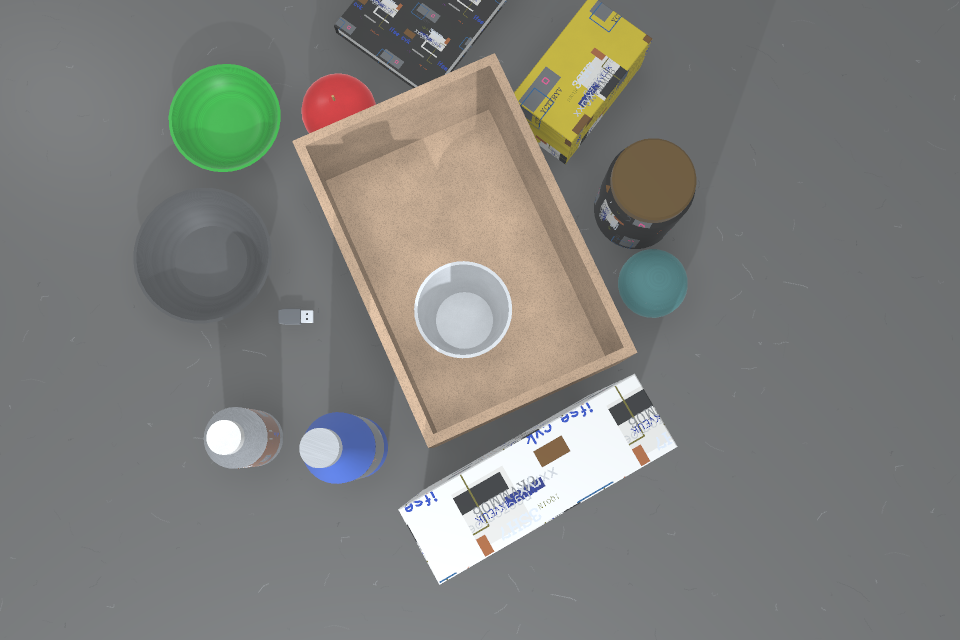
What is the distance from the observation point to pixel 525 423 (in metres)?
0.96

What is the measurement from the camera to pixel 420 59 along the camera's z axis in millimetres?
994

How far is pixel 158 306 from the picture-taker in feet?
3.10

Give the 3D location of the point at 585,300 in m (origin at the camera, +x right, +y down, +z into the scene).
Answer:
(0.101, -0.019, 0.940)

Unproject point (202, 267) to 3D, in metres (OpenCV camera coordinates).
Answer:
(-0.278, -0.053, 0.980)

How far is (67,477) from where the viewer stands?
3.143 feet

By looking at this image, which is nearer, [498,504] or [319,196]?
[498,504]

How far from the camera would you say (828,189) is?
99.5 centimetres

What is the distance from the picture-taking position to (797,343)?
3.198 feet

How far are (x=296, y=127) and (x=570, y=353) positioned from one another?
0.36 m

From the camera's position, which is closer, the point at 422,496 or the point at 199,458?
the point at 422,496

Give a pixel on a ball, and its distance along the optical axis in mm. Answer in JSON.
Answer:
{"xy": [652, 283], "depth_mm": 916}

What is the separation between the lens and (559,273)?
3.218 ft

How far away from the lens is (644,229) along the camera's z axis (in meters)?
0.89

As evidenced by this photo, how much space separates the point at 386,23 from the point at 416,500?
1.783 ft

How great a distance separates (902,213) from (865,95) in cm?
12.8

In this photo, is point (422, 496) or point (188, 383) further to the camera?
point (188, 383)

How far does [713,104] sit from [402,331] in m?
0.40
